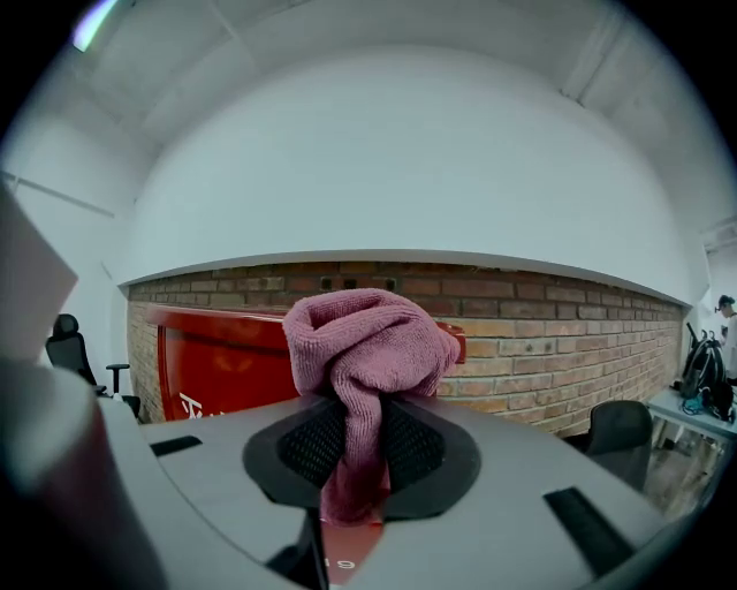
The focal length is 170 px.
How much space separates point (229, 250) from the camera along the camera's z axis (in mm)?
443

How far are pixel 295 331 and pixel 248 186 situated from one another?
2.129 feet

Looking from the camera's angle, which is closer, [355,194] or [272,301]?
[355,194]

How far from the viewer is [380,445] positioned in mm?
89

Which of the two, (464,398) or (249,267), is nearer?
(464,398)

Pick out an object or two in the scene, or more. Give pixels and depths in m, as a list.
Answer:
- bunched pink terry cloth (366, 345): 0.087 m

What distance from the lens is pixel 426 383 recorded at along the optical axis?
0.314ft

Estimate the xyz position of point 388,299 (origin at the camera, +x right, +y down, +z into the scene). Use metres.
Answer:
(0.013, -0.001, 0.096)

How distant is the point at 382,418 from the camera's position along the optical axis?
0.292ft

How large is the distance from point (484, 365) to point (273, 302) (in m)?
0.687

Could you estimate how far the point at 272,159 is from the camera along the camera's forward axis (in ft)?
1.469

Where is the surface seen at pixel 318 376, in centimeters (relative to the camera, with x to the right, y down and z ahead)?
(-2.5, 4.0, 8.6)

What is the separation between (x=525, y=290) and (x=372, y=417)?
60.7 centimetres

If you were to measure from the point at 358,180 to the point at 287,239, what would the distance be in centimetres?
24.0

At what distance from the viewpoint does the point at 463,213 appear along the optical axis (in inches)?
13.88

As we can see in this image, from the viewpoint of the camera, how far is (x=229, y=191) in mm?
466

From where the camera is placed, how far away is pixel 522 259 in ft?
1.084

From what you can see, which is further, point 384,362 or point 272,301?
point 272,301
